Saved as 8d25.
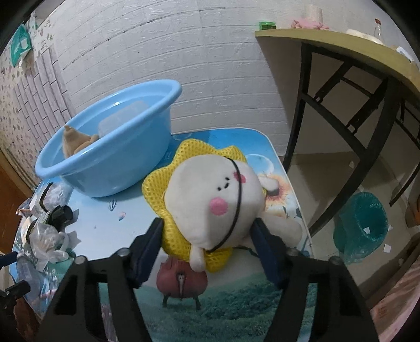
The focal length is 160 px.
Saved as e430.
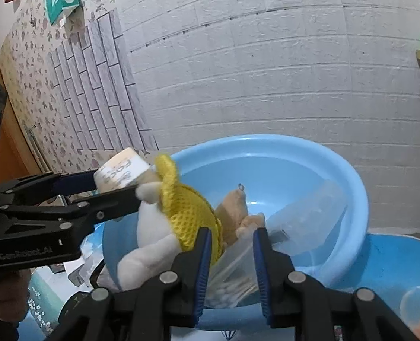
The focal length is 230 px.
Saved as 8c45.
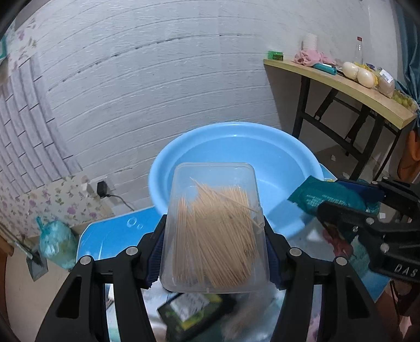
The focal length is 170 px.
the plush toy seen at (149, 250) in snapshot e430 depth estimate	11.4 cm
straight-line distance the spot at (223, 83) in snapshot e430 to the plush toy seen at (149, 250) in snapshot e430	60.4 cm
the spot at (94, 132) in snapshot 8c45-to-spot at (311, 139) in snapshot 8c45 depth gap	47.1 cm
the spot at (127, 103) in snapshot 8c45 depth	52.9 cm
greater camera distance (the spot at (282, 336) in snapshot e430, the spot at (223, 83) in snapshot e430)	the spot at (223, 83) in snapshot e430
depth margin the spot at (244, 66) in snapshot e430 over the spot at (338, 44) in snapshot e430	14.2 cm
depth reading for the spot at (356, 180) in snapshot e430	17.3 cm
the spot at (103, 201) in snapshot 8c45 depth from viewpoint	75.5 cm
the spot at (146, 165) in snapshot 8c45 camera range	72.5 cm
